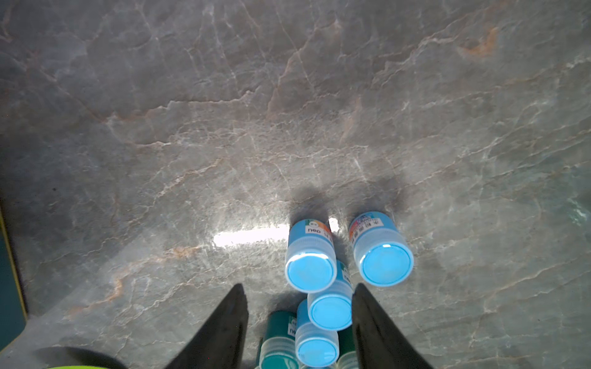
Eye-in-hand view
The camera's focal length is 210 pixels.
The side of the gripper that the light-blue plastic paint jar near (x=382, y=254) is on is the right.
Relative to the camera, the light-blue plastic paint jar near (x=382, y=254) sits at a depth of 5.0 inches.
